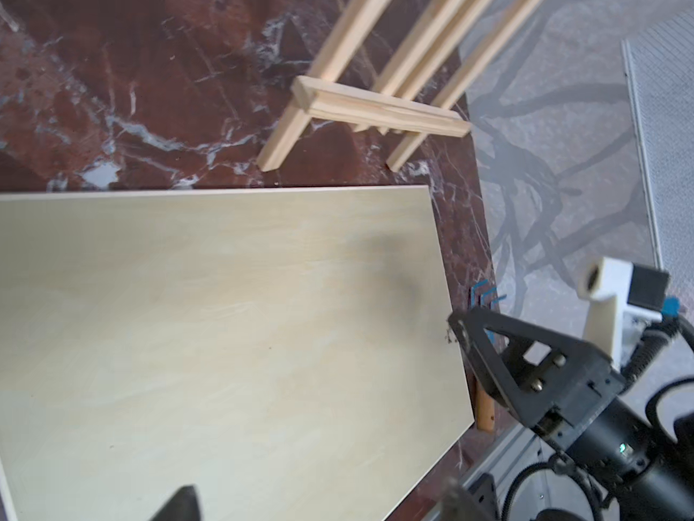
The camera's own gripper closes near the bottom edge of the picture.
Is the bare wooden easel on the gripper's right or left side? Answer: Right.
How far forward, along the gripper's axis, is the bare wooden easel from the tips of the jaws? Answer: 23.8cm.
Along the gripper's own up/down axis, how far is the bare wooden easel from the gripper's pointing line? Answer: Up: 8.6cm.
